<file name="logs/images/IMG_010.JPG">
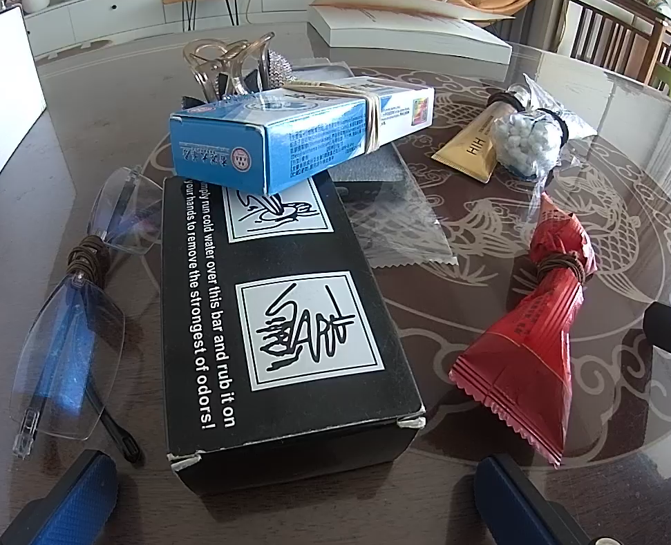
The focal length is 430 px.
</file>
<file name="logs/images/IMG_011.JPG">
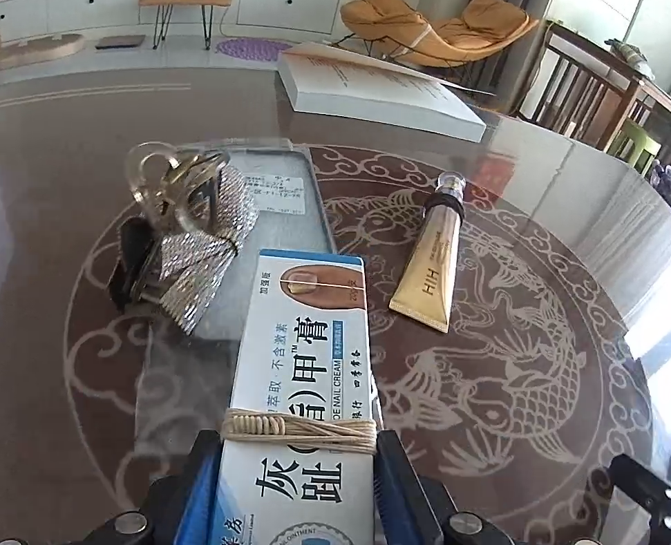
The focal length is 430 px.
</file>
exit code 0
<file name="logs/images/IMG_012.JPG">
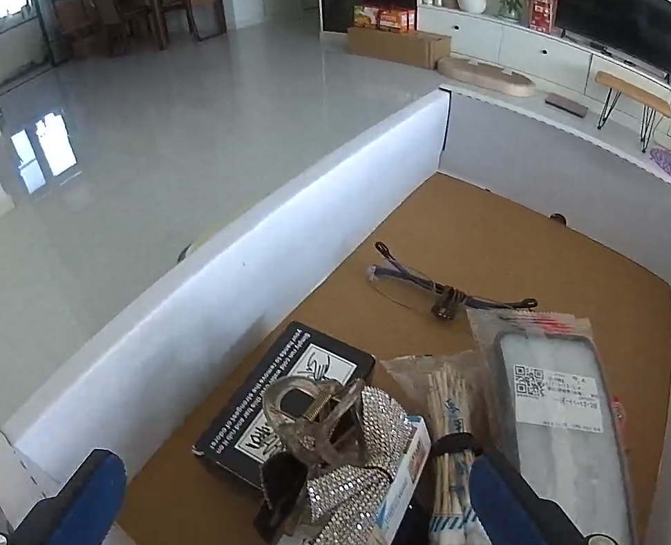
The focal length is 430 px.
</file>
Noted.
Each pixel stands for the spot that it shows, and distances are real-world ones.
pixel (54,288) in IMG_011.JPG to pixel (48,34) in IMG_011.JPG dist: 285.0 centimetres
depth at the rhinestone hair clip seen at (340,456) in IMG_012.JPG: 16.3 centimetres
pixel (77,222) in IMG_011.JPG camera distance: 21.5 centimetres
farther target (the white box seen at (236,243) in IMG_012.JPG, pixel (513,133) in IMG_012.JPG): pixel (513,133) in IMG_012.JPG
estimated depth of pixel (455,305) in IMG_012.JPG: 31.1 centimetres
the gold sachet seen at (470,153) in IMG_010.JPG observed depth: 23.2 centimetres
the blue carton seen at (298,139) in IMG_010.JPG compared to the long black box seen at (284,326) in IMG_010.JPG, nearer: the long black box
